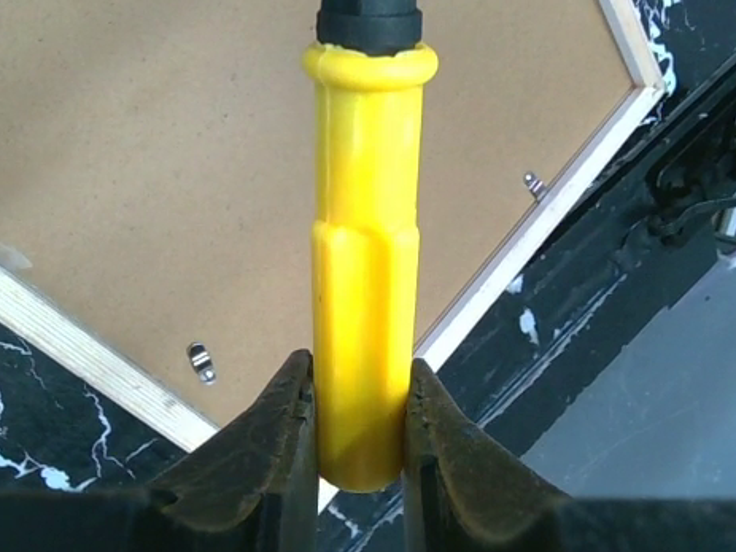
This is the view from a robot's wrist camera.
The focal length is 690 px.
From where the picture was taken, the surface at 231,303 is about 31.2 cm away.
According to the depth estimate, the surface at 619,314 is 48.7 cm from the camera.
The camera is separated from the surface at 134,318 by 28.9 cm.
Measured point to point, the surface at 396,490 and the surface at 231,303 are 17.6 cm apart.
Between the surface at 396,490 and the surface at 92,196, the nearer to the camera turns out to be the surface at 92,196.
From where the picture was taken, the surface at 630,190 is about 46.0 cm away.
